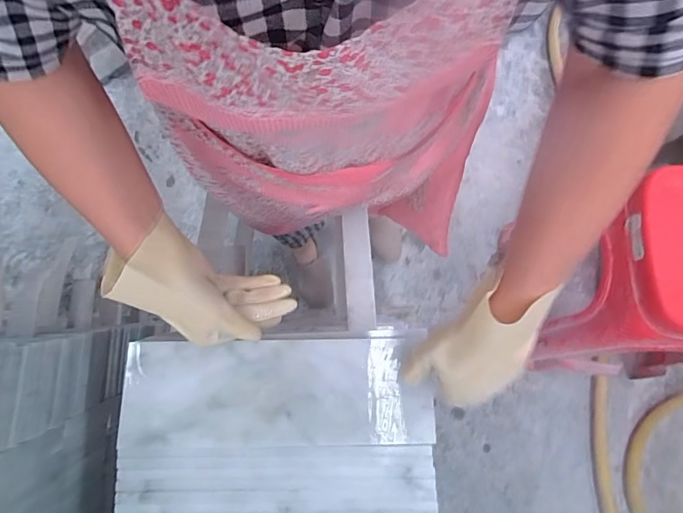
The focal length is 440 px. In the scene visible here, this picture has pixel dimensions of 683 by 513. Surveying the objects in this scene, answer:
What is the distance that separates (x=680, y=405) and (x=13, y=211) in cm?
179.8

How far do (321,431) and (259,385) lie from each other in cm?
7.5

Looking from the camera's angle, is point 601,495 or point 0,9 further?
point 601,495

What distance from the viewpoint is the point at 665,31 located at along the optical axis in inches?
8.41

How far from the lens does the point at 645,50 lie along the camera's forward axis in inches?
8.93

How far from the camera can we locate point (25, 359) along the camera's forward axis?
459 mm

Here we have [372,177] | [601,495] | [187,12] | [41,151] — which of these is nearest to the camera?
[187,12]

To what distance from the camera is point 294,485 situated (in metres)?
0.419

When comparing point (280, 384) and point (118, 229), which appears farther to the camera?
point (280, 384)

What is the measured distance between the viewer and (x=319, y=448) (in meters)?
0.422

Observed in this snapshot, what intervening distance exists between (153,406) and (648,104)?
456mm

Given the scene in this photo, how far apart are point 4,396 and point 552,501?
3.648 feet

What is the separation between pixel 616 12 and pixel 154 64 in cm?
23.0

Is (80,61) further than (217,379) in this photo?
No

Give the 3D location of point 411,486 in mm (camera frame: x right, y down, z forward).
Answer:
(67, 220, 419)

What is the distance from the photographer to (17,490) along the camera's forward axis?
44.9cm

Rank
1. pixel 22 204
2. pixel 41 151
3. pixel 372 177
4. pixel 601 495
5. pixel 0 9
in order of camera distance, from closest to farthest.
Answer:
pixel 0 9 → pixel 41 151 → pixel 372 177 → pixel 601 495 → pixel 22 204

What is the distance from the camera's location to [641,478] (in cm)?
105.4

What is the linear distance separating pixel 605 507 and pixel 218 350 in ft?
3.526

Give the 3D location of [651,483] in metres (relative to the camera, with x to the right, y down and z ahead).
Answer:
(0.754, 0.550, 1.067)

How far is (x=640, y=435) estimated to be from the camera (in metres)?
1.087

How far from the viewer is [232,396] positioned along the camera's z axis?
430 millimetres

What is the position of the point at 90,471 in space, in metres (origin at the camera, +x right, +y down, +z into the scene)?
(-0.327, 0.280, 0.572)
